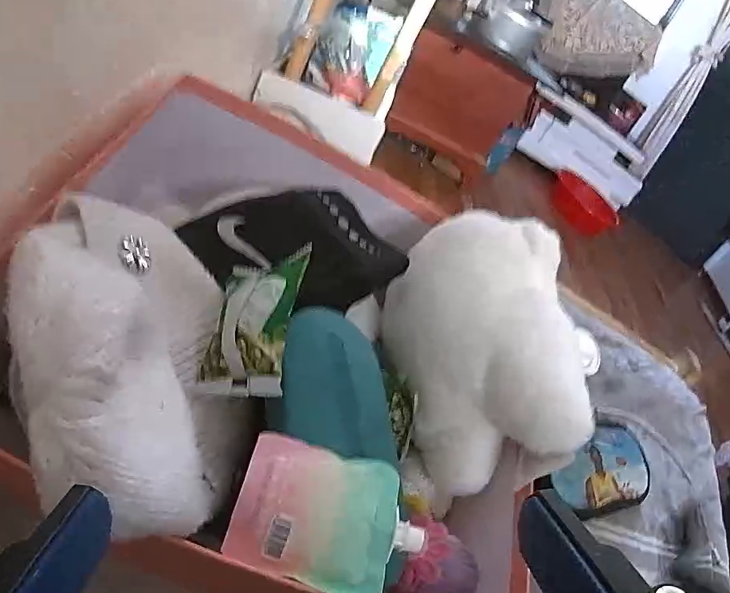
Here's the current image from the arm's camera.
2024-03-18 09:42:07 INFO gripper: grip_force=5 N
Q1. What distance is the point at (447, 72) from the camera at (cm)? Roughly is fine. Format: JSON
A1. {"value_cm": 158}

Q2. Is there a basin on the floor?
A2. Yes, there is.

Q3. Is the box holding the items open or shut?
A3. Open

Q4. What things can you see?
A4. A box holds a white plush toy, white knitwear, a black item with a white swoosh, green snack packets, a teal object and a pink-green pouch, with a red basin and a silver pot in the background.

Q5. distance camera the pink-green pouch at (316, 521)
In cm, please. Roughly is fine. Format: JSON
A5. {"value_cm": 21}

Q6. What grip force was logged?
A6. The logged grip force was 5 N.

